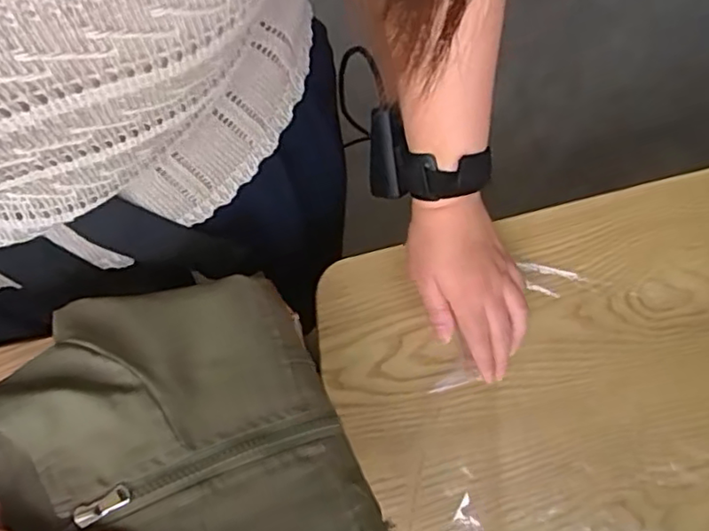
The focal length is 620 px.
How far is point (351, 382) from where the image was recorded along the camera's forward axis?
0.509 meters

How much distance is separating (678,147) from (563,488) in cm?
131.3

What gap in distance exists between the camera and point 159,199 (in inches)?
14.73

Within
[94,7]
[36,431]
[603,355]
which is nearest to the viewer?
[94,7]

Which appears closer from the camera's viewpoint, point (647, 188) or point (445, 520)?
point (445, 520)

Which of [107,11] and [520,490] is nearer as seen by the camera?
[107,11]

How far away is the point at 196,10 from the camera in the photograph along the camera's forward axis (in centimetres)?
21.0

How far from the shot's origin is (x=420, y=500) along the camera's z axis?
1.518ft

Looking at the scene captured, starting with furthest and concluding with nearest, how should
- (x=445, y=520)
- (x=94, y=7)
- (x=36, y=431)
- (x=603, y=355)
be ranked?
1. (x=603, y=355)
2. (x=445, y=520)
3. (x=36, y=431)
4. (x=94, y=7)

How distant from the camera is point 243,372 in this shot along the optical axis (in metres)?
0.370

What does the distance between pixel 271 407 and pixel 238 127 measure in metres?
0.169

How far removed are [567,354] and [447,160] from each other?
7.97 inches

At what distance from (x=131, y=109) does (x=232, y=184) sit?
6.37 inches

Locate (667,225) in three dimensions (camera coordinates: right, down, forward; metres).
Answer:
(0.277, -0.034, 0.541)

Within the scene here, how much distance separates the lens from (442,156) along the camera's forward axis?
0.428 meters

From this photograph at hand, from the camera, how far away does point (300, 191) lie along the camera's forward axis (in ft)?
1.570

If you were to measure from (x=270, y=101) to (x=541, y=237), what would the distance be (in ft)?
0.874

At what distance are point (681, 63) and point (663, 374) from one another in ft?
4.430

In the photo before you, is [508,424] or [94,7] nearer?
[94,7]

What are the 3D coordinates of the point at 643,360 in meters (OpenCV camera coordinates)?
(0.243, 0.080, 0.505)

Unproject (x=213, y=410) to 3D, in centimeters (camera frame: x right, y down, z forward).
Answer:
(-8.1, 8.4, 35.2)

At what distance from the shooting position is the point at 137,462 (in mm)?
329

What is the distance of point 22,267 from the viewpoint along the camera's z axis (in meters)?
0.374
